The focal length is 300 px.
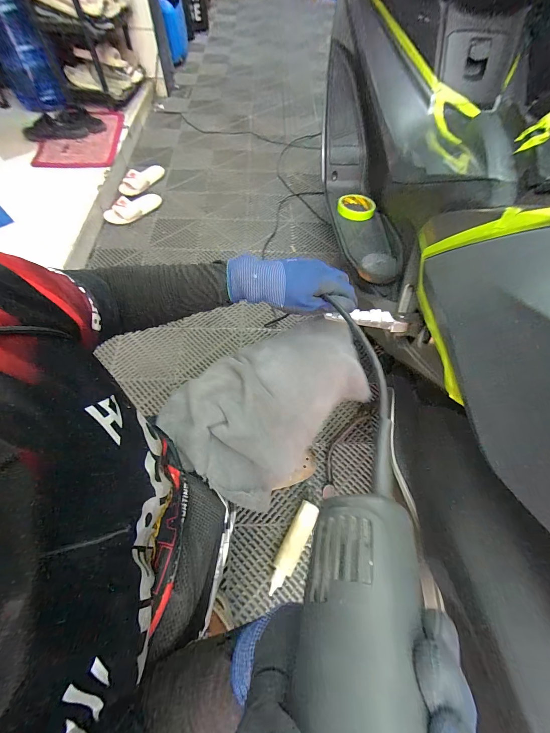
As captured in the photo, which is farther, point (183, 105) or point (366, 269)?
point (183, 105)

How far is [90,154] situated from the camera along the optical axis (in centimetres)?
122.9

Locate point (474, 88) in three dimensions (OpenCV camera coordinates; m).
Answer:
(0.429, -0.597, 0.637)

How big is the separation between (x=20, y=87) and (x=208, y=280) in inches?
72.15

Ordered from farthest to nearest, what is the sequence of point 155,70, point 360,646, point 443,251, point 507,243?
point 155,70 → point 443,251 → point 507,243 → point 360,646

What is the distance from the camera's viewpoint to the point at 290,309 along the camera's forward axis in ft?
1.330

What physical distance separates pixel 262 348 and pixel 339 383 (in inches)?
5.20

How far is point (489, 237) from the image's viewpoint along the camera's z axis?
27.7 cm

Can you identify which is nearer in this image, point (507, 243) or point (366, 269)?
point (507, 243)

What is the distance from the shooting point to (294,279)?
0.401 meters

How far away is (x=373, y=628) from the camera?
0.138 meters

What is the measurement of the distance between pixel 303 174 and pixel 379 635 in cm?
164.7

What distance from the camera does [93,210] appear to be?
46.41 inches

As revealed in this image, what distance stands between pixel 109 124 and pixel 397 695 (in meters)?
1.933

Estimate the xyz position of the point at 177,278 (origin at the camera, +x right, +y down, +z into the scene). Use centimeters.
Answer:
(-12.9, -11.7, 39.5)

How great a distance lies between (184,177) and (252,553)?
5.189 ft

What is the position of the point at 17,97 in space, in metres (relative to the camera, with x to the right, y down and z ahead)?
(-1.193, -1.249, 1.375)

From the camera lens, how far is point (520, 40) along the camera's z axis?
0.568 m

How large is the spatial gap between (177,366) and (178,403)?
1.489 ft

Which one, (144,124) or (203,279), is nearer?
(203,279)

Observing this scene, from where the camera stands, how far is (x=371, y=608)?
0.144 m

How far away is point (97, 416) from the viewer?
0.241m

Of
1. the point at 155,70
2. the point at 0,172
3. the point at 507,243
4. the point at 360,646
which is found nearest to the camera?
the point at 360,646
